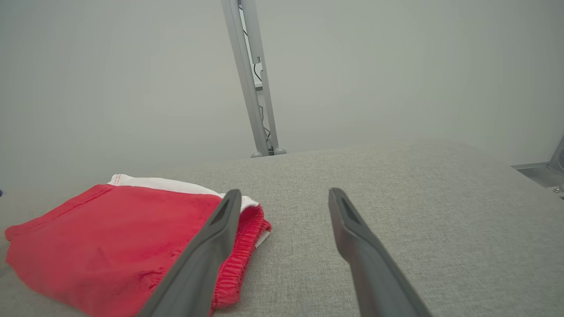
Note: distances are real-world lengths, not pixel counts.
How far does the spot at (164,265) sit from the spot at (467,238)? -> 0.26 m.
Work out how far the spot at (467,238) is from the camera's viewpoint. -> 0.18 m.
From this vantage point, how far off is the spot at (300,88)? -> 0.60 m.
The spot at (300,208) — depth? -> 0.24 m.
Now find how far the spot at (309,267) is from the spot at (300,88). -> 0.53 m.
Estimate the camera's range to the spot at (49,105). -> 0.60 m.
